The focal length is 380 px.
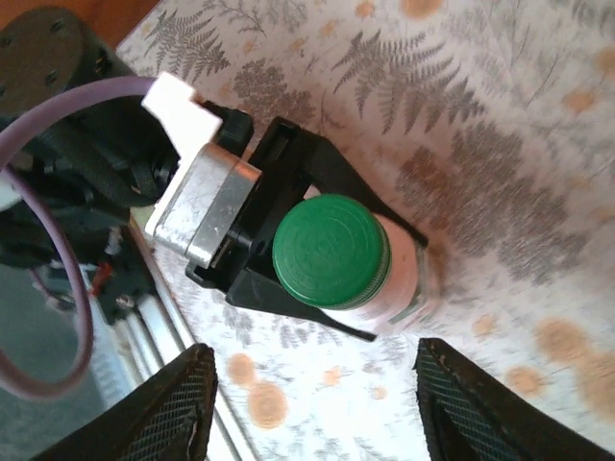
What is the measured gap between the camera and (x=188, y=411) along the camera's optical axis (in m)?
0.077

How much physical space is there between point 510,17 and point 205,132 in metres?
0.323

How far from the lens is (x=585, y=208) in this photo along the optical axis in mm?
276

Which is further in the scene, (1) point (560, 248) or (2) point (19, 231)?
(2) point (19, 231)

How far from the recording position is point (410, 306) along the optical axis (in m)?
0.175

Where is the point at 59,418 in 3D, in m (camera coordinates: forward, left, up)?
(0.411, 0.278, -0.205)

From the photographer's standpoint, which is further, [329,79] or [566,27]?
[329,79]

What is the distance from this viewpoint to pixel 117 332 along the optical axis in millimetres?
406

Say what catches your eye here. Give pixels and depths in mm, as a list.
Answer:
- white bottle (408, 280): 162 mm
- patterned table (500, 126): 311 mm
- green cap (332, 252): 127 mm

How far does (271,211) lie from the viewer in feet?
0.638

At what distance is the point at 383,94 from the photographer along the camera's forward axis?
1.167ft

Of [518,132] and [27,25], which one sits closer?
[27,25]

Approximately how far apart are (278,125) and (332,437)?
0.833ft

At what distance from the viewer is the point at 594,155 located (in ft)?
0.923

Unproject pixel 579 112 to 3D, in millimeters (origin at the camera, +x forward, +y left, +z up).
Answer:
(291, -213, 95)

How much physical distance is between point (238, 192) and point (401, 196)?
0.224m

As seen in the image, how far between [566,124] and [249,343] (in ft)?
1.074

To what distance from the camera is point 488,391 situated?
0.209 feet
